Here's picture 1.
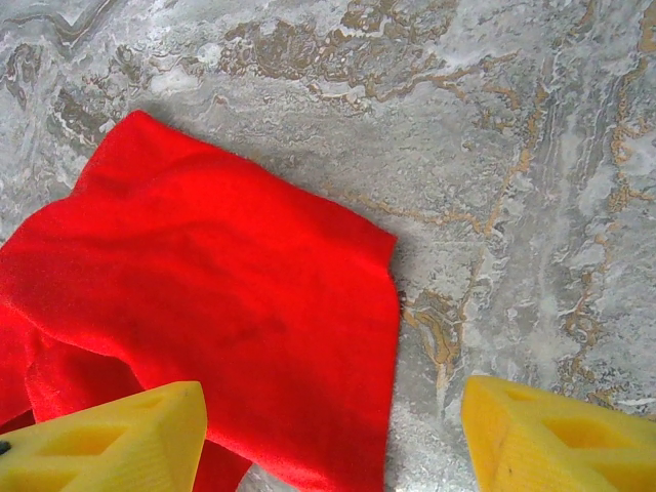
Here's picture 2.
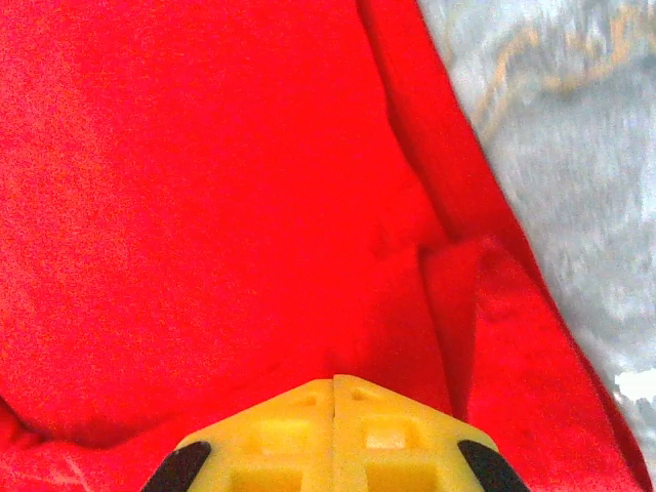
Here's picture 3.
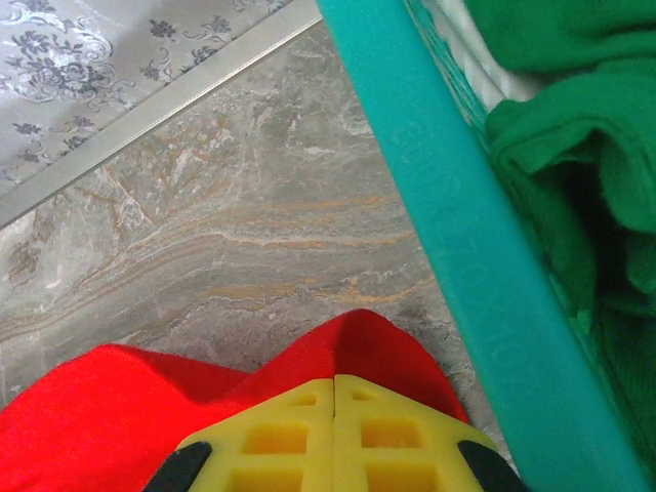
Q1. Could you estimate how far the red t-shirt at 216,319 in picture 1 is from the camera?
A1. 7.6 inches

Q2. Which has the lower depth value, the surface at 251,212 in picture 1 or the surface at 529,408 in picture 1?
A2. the surface at 529,408 in picture 1

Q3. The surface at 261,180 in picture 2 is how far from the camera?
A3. 5.7 inches

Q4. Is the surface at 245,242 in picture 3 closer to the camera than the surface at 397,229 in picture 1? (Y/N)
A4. N

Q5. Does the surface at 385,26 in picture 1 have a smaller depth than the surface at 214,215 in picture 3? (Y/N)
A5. Y

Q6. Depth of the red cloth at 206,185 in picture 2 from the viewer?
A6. 6.3 inches

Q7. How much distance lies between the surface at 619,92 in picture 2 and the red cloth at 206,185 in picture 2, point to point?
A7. 5.3 inches

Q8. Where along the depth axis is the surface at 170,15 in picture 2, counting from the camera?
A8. 5.8 inches

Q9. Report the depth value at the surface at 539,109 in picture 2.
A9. 4.0 inches

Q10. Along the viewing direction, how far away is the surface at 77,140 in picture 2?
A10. 7.6 inches

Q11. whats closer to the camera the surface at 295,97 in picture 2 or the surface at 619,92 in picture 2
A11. the surface at 619,92 in picture 2

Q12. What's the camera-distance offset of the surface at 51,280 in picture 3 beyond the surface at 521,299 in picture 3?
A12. 7.4 inches

